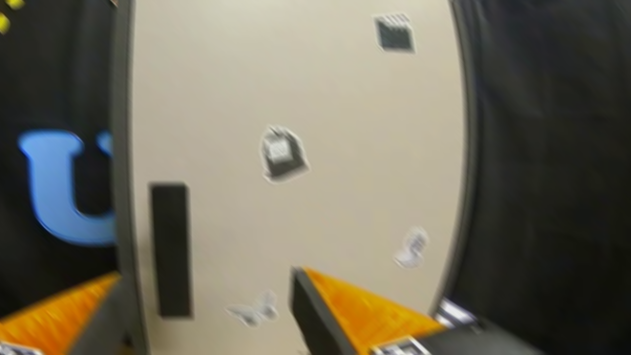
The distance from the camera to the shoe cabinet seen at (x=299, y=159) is 30 cm.
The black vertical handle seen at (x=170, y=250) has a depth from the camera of 27 cm.
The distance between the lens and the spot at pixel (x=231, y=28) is 26 cm.
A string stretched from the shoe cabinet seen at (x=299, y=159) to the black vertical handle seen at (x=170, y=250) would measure 14 cm.
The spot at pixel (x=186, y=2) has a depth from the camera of 24 cm.
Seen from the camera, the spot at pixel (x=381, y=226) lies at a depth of 34 cm.
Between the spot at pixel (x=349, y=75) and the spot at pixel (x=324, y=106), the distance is 4 cm.
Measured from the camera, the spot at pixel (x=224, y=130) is 27 cm away.
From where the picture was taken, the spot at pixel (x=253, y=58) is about 27 cm away.
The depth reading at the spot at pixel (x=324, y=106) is 30 cm.
